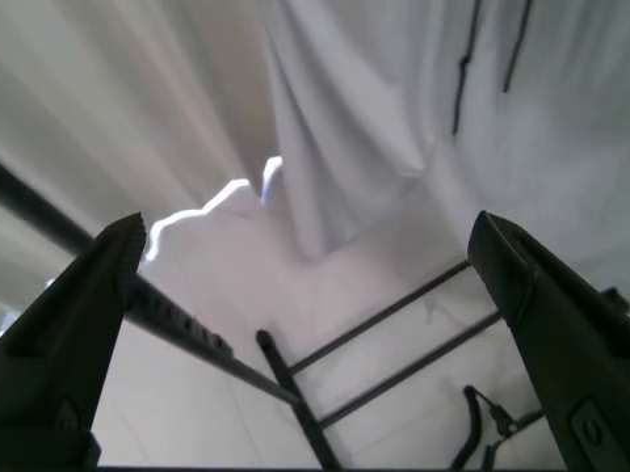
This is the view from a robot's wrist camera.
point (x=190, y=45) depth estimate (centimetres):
93.9
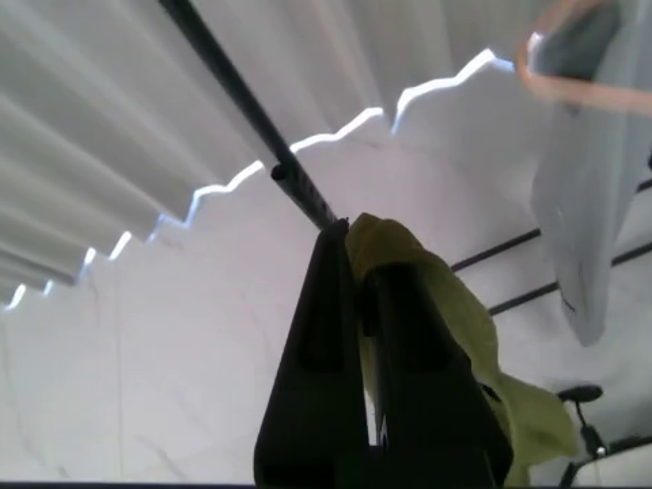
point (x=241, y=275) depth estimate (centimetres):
142.9
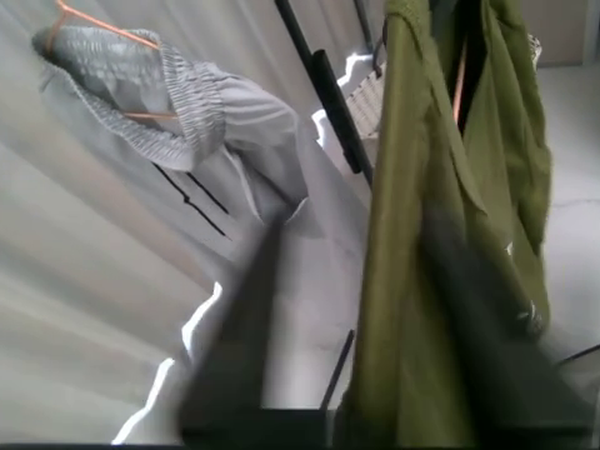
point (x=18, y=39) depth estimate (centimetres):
90.3
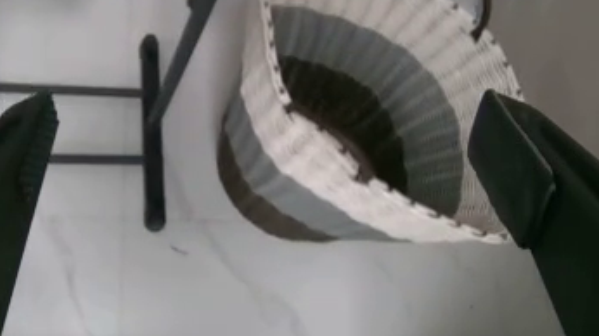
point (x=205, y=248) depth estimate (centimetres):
110.2
